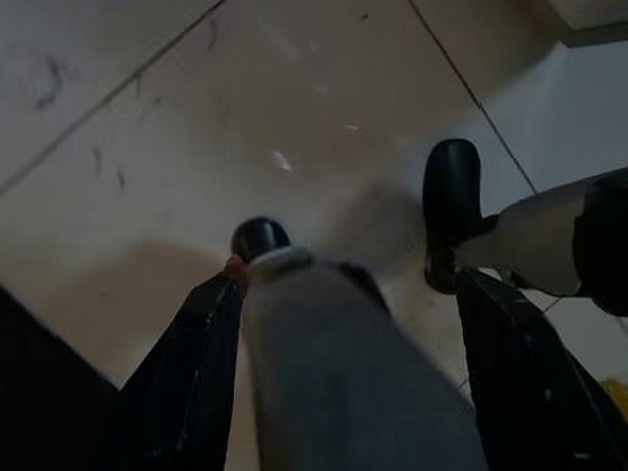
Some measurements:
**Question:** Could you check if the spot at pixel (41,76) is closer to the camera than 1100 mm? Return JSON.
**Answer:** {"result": true}

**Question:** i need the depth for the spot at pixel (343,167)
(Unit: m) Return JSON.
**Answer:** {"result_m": 0.616}

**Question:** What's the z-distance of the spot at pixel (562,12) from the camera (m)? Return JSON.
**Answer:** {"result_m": 0.530}

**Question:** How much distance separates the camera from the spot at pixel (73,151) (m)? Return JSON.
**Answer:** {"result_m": 0.569}

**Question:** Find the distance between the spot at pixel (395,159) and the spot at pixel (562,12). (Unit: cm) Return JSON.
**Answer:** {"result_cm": 22.5}

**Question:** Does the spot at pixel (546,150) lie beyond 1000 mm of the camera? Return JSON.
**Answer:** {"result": false}

